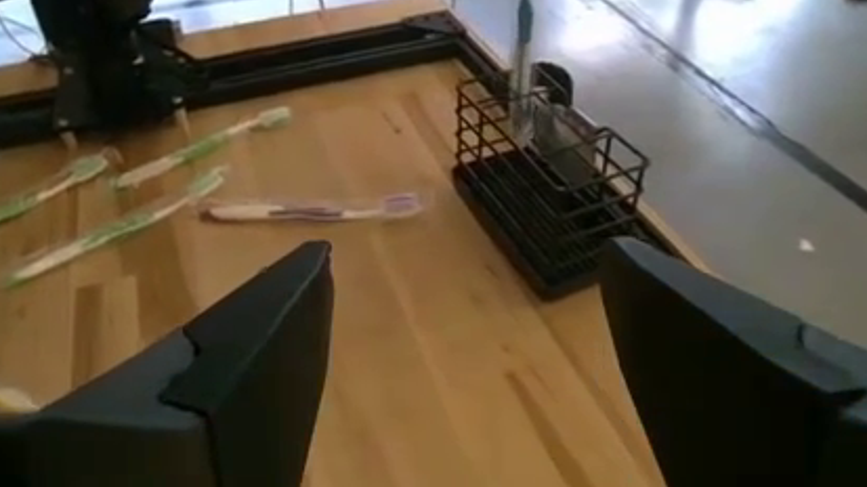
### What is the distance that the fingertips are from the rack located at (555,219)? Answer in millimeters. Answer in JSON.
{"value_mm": 430}

